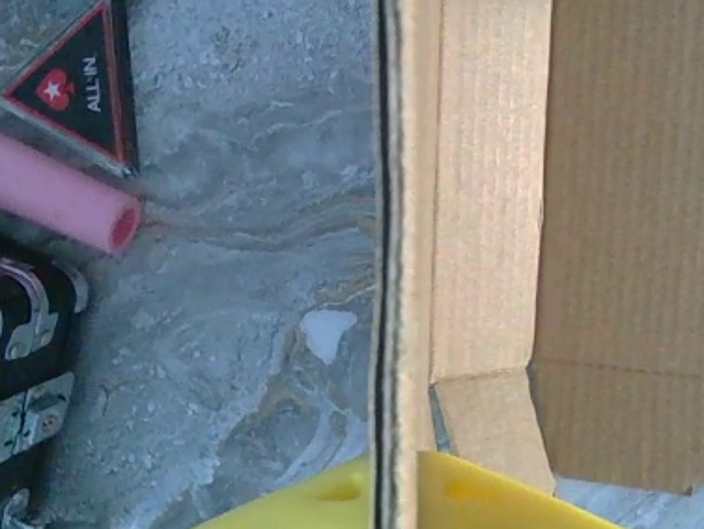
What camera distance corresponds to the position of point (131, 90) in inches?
10.69

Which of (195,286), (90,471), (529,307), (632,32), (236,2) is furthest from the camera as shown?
(90,471)

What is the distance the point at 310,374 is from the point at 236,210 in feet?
0.213

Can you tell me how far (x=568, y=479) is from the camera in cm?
23.9

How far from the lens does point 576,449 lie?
23.2 centimetres

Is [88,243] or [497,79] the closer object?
[497,79]

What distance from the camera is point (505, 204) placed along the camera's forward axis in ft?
0.724

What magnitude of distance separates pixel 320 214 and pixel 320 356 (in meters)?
0.051

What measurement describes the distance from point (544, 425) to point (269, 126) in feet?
0.447

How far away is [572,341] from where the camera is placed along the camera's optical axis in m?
0.229

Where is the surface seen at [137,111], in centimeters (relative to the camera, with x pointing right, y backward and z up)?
(-8.0, -27.3, 5.7)

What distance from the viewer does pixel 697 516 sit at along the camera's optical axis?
23.0 cm

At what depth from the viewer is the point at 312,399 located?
0.269 meters

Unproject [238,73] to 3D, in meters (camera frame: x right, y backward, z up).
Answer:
(-0.040, -0.257, 0.067)

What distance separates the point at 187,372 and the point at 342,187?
96 mm

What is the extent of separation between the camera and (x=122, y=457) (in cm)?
30.3

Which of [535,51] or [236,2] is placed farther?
[236,2]

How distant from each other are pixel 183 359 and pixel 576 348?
0.478ft

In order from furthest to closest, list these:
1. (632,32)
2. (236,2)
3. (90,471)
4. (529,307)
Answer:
(90,471) → (236,2) → (529,307) → (632,32)

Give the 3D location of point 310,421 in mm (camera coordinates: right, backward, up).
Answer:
(-15, -271, -57)

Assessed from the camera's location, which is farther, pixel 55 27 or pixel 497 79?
pixel 55 27

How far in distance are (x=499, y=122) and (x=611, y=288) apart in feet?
0.203

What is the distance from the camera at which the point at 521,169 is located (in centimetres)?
22.0
